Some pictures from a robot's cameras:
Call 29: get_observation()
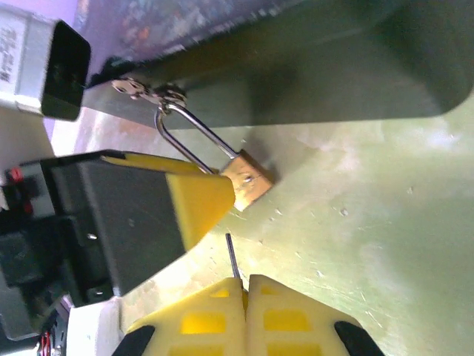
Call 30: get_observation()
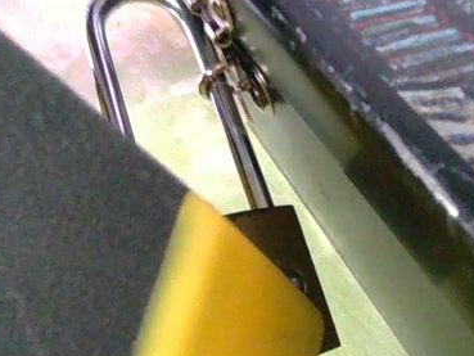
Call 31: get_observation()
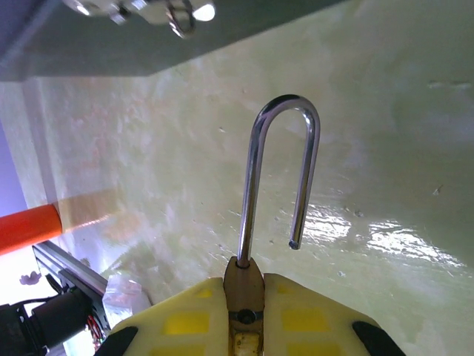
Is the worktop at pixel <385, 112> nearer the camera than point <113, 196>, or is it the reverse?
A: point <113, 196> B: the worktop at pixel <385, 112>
B
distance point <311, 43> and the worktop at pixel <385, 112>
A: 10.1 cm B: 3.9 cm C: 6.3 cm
B
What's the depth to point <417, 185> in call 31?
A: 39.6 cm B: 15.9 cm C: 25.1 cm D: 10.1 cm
D
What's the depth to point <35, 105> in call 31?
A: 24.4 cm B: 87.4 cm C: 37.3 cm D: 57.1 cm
C
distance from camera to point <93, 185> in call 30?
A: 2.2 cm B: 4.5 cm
B
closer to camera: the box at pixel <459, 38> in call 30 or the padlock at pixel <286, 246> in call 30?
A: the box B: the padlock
A
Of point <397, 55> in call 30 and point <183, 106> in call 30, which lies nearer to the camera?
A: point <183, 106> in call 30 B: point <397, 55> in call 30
B
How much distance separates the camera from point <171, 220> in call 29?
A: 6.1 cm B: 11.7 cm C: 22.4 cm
B
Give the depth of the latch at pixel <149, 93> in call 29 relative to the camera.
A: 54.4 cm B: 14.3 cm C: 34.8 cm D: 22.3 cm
B
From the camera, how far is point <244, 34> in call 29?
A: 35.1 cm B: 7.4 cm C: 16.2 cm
B
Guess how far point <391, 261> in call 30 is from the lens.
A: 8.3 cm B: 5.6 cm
A
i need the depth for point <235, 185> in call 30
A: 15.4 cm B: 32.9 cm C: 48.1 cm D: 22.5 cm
A
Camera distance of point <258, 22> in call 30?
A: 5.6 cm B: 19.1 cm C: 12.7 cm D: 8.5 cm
D
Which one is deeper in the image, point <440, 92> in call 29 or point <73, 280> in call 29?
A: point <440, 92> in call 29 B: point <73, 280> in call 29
B
